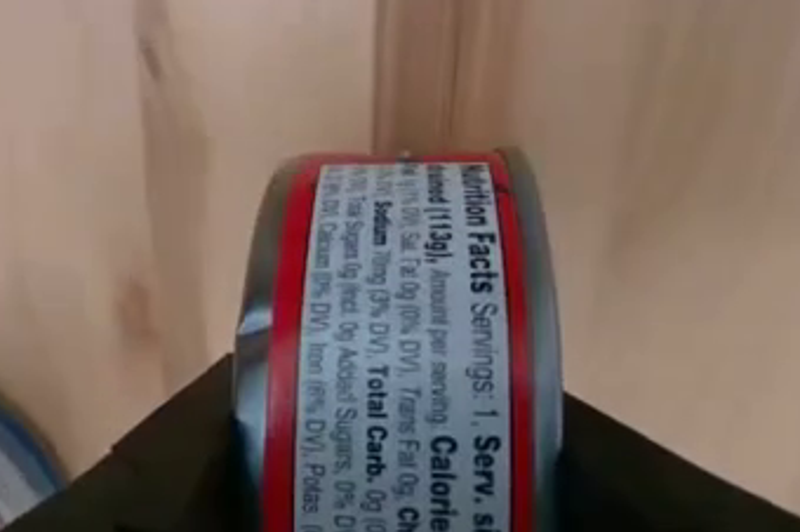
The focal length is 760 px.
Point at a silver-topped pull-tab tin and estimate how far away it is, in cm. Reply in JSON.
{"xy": [401, 391], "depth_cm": 7.8}
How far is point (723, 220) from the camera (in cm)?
14.5
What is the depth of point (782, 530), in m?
0.059
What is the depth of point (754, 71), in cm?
13.3
